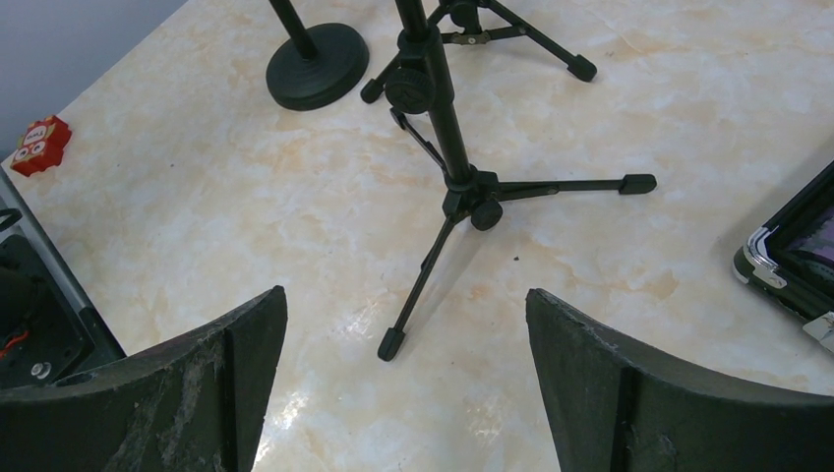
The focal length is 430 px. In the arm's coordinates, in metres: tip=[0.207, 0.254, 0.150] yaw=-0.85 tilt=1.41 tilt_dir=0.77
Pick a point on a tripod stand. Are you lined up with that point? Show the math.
Tripod stand: pixel (418, 86)
Spot straight below the gripper: (467, 381)
Offset right in the picture ≈ 0.008 m, after correcting for the viewing angle (in raw pixels, the point is left of the landing spot)
Offset up in the picture ≈ 0.091 m
Picture right, in the arm's axes = (cos(yaw), sin(yaw)) = (cos(-0.85), sin(-0.85)) = (0.660, -0.751)
Picture up, in the arm's axes = (-sin(yaw), cos(yaw)) = (0.751, 0.660)
Move = offset right * picture right + offset up * picture up = 0.008 * (0.660, -0.751) + 0.091 * (0.751, 0.660) = (0.074, 0.054) m
Target = tip + move = (0.207, 0.254) + (0.074, 0.054) = (0.281, 0.308) m
Distance to move = sqrt(0.074^2 + 0.054^2) = 0.092 m
Lined up (within 0.02 m)? 0.092 >= 0.02, so no
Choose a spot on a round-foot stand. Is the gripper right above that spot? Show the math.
Round-foot stand: pixel (308, 83)
Spot straight below the gripper: (467, 381)
Offset right in the picture ≈ -0.133 m
Offset up in the picture ≈ 0.279 m
Picture right, in the arm's axes = (cos(yaw), sin(yaw)) = (cos(-0.85), sin(-0.85)) = (0.660, -0.751)
Picture up, in the arm's axes = (-sin(yaw), cos(yaw)) = (0.751, 0.660)
Move = offset right * picture right + offset up * picture up = -0.133 * (0.660, -0.751) + 0.279 * (0.751, 0.660) = (0.122, 0.284) m
Target = tip + move = (0.207, 0.254) + (0.122, 0.284) = (0.329, 0.538) m
Distance to move = sqrt(0.122^2 + 0.284^2) = 0.309 m
Lined up (within 0.02 m)? 0.309 >= 0.02, so no
